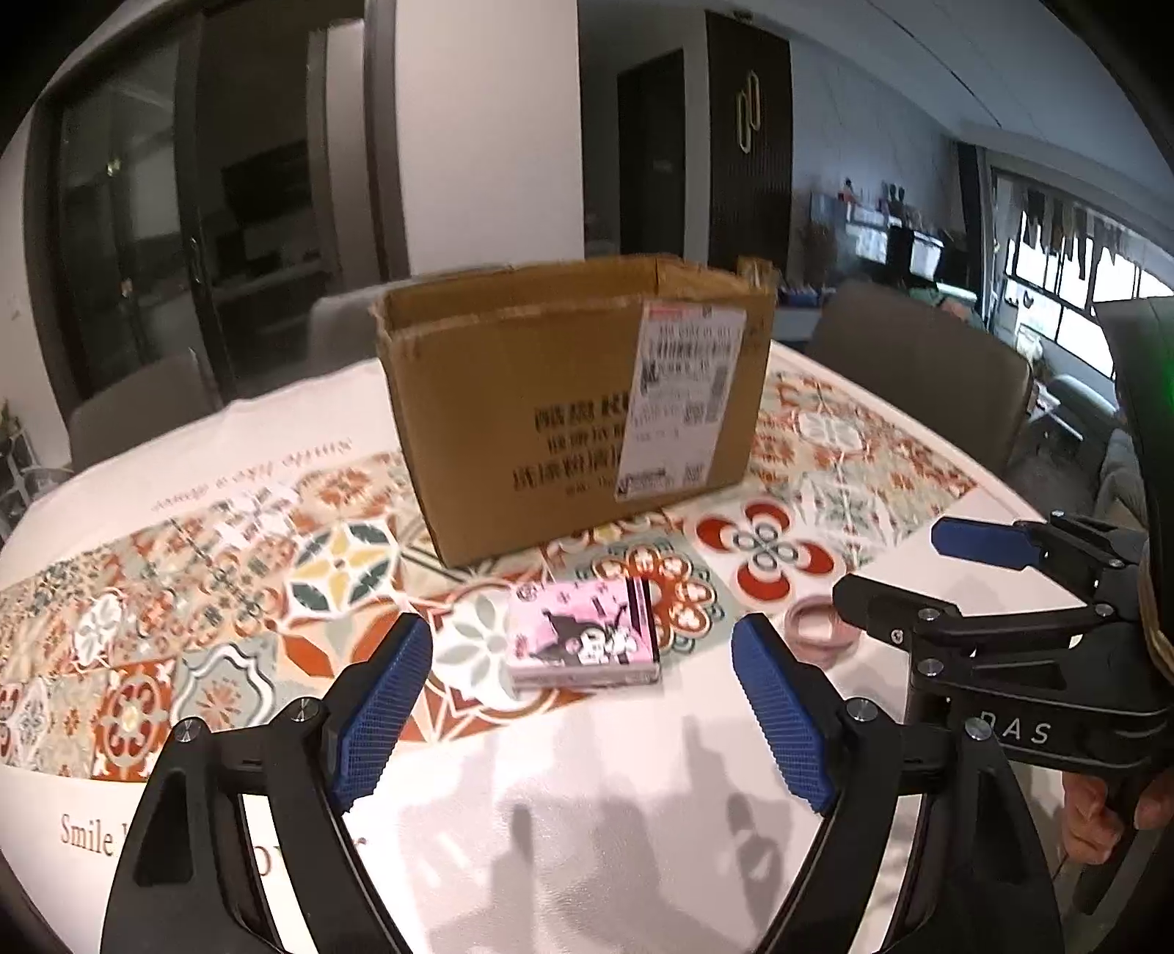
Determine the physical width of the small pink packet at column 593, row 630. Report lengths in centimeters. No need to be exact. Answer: I'd put it at 7 cm.
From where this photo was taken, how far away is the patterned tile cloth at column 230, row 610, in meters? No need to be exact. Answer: Close to 0.24 m.
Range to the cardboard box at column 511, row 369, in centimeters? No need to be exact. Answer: Maybe 21 cm.
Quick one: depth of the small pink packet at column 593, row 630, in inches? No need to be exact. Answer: About 8 in from the camera.
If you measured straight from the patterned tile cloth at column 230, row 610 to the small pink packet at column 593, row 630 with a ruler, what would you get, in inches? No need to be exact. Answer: Roughly 10 in in a straight line.
